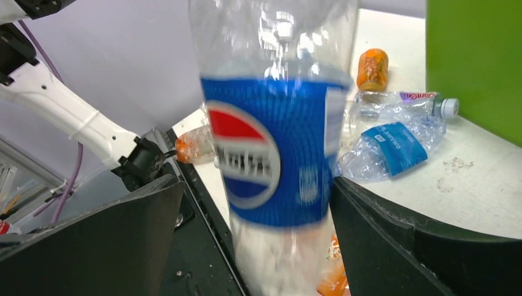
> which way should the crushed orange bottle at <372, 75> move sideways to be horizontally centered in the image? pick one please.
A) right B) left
B
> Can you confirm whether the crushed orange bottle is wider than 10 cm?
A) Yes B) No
B
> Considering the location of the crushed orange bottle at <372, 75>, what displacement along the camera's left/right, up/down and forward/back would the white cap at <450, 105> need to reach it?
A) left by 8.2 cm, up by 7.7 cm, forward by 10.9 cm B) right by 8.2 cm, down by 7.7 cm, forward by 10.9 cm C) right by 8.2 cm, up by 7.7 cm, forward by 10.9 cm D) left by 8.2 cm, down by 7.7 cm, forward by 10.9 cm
A
